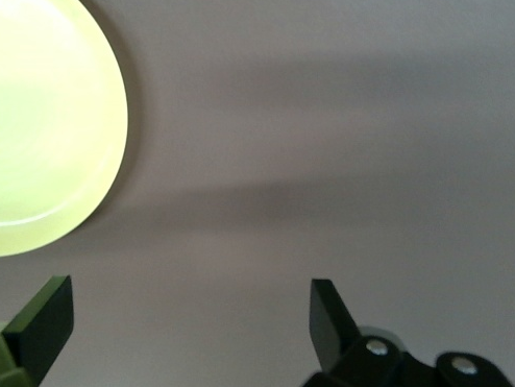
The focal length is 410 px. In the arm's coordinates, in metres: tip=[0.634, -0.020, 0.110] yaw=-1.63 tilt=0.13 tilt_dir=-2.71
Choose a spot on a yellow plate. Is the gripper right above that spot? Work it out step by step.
Yellow plate: at (7, 104)
Spot straight below the gripper: (194, 191)
Gap right in the image ≈ -0.112 m
Gap up in the image ≈ 0.062 m
Image right, in the arm's axes = (cos(yaw), sin(yaw)) = (cos(-1.63), sin(-1.63)) = (-0.059, -0.998)
Image up, in the arm's axes = (-sin(yaw), cos(yaw)) = (0.998, -0.059)
Move = gap right × image right + gap up × image up = -0.112 × (-0.059, -0.998) + 0.062 × (0.998, -0.059) = (0.068, 0.108) m
Goal = tip + move = (0.634, -0.020) + (0.068, 0.108) = (0.702, 0.088) m
Distance to move = √(0.068² + 0.108²) = 0.128 m
Lined up (within 0.02 m)? 0.128 ≥ 0.02, so no
